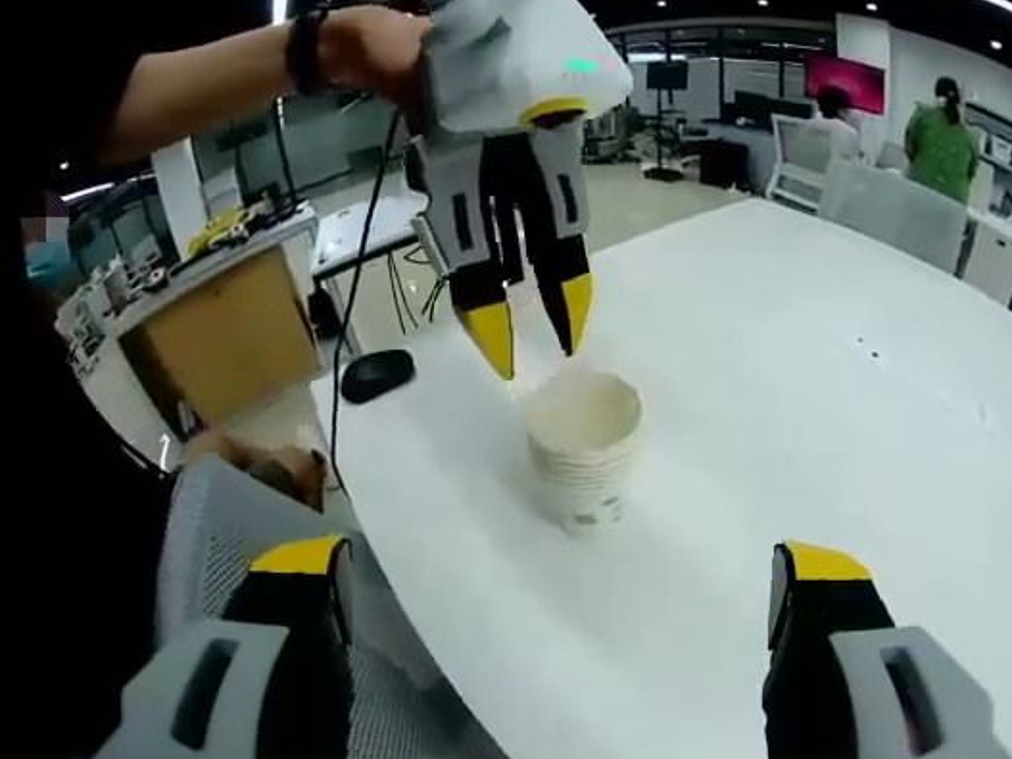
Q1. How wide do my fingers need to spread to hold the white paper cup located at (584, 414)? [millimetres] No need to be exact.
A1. 61

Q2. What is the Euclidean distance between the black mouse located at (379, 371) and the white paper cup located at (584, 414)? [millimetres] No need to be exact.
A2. 299

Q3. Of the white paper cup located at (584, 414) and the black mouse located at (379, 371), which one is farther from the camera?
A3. black mouse

